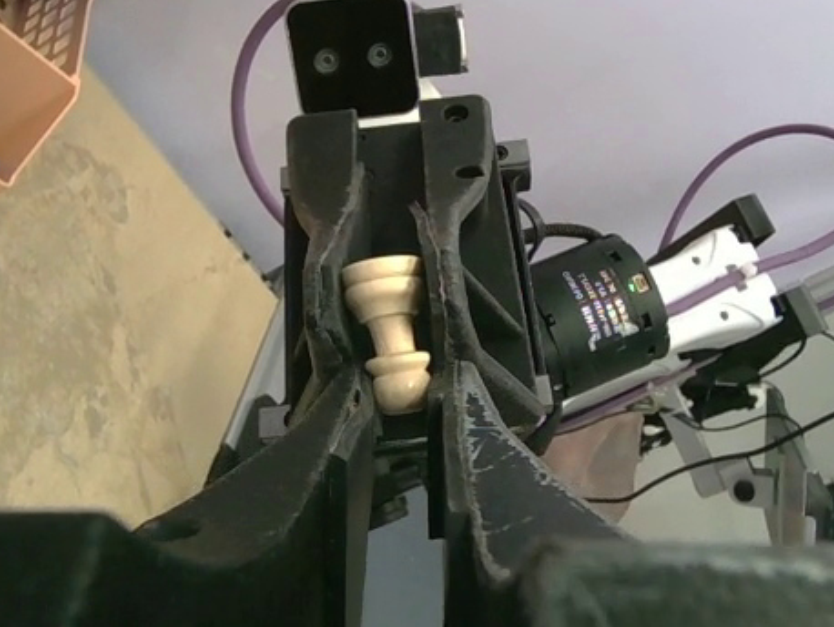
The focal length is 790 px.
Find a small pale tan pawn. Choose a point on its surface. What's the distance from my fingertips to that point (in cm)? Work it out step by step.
Where the fingertips would meet: pixel (414, 381), depth ~ 14.8 cm
Small pale tan pawn: pixel (383, 281), depth ~ 13.6 cm
Forward = object depth - fingertip depth = 13.6 - 14.8 = -1.2 cm
Right of the fingertips ~ -0.5 cm
Down from the fingertips ~ -1.9 cm
Distance = sqrt(forward**2 + right**2 + down**2) = sqrt((-1.2)**2 + (-0.5)**2 + (-1.9)**2) = 2.3 cm
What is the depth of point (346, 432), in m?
0.104
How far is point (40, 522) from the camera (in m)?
0.033
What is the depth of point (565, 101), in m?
0.732
